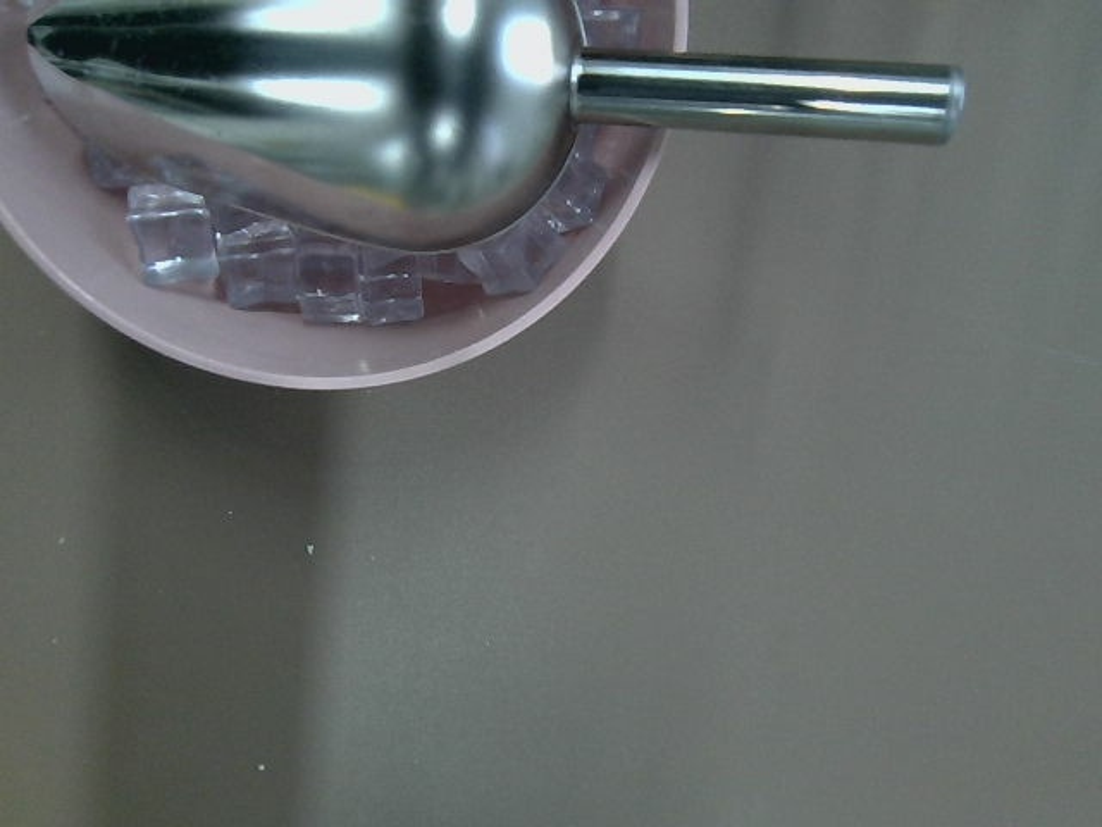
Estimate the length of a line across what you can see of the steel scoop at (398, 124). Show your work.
Real size: about 23.9 cm
Edges: (73, 124), (954, 124)
Size in pixels = 954 - 73 = 881 px
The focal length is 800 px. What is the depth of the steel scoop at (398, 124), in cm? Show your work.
Distance from the camera = focal length * real size / size in pixels = 800 * 23.9 / 881 = 21.7 cm
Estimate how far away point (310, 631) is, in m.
0.335
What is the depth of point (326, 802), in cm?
34.7
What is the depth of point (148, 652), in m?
0.332
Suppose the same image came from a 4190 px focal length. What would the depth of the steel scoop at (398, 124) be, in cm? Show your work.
Distance from the camera = focal length * real size / size in pixels = 4190 * 23.9 / 881 = 113.7 cm
